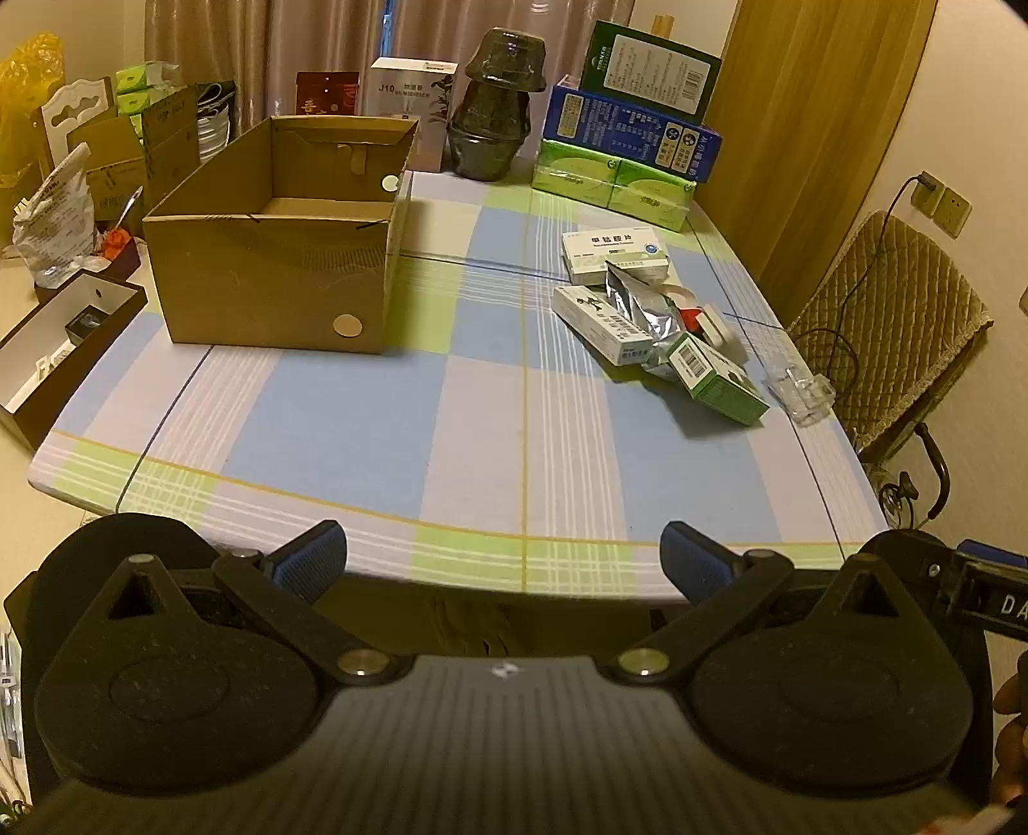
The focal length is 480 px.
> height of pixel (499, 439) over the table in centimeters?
approx. 0.0 centimetres
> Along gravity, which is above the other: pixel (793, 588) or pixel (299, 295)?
pixel (793, 588)
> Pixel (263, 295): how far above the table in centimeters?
approx. 5.8 centimetres
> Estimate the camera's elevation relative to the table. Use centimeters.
approx. 28.0 centimetres
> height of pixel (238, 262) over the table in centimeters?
approx. 8.9 centimetres
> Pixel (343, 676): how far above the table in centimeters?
approx. 21.1 centimetres
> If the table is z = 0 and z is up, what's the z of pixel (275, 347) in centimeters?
approx. 0.0 centimetres
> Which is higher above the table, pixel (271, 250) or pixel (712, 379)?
pixel (271, 250)
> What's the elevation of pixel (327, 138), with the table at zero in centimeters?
approx. 9.8 centimetres
